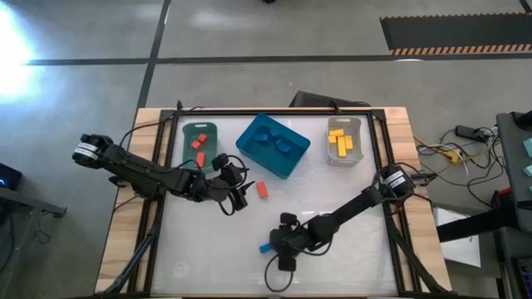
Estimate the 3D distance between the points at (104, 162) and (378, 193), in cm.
70.1
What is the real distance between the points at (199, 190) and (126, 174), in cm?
26.4
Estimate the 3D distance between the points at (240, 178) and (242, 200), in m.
0.072
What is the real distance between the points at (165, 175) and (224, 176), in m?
0.165
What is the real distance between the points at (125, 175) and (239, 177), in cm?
35.8
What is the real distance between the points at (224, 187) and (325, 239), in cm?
31.3
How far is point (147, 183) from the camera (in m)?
0.889
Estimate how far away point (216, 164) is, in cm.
86.0
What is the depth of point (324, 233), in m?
0.732
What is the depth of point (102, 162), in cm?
67.8
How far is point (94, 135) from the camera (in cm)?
71.1
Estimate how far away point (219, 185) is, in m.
0.710
